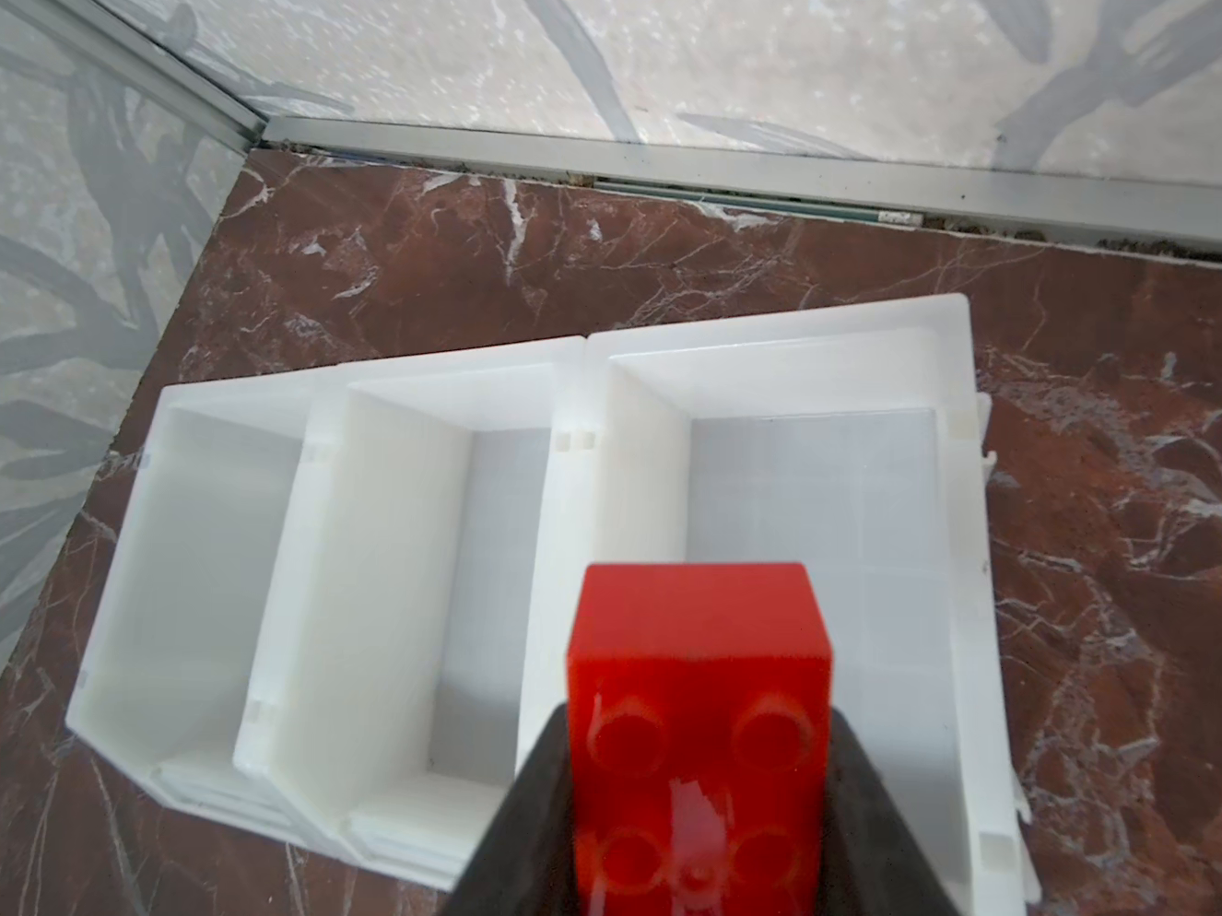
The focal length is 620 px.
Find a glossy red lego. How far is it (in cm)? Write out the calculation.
Position in the image: (699, 663)
Endpoints: (570, 745), (828, 745)
Size in pixels = 828 − 570 = 258 px
True size ≈ 3.0 cm
Distance from the camera = focal length × true size ÷ size in pixels = 620 × 3.0 ÷ 258 = 7.2 cm
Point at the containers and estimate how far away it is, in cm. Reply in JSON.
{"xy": [963, 492], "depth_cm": 15.8}
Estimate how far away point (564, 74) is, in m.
0.331
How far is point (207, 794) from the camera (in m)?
0.276
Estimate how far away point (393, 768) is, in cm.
26.2
